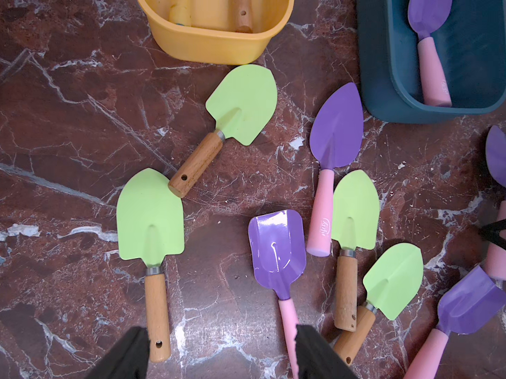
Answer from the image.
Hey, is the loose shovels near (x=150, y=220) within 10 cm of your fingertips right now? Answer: no
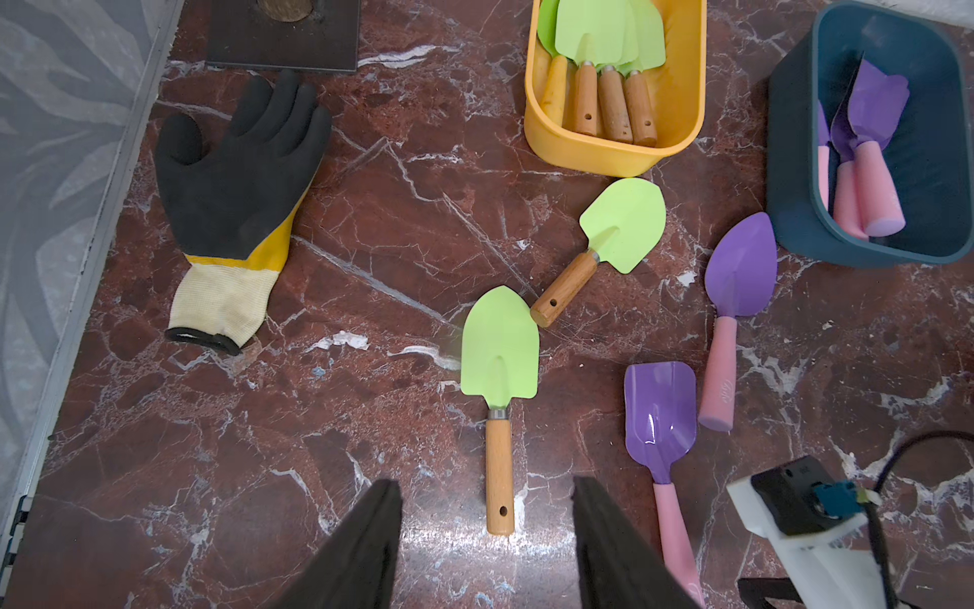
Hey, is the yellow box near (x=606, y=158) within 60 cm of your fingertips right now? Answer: yes
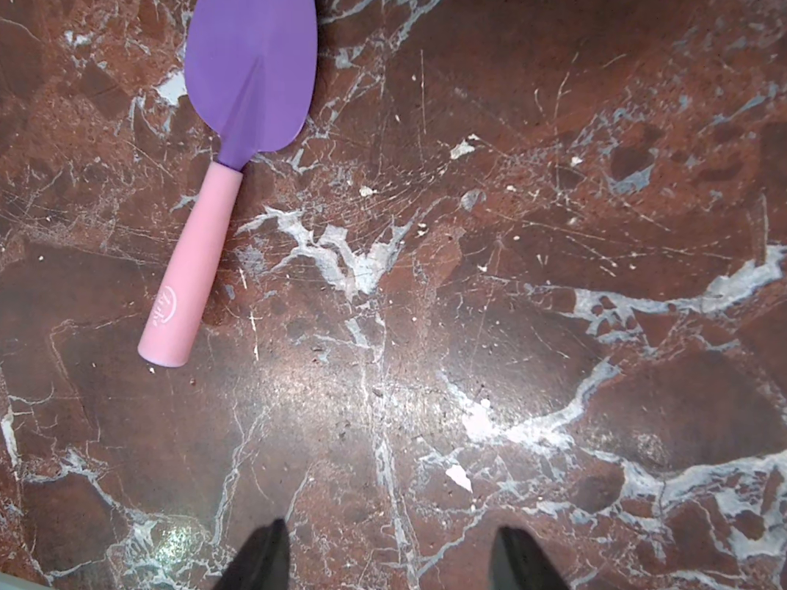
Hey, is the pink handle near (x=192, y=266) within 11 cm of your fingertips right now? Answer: no
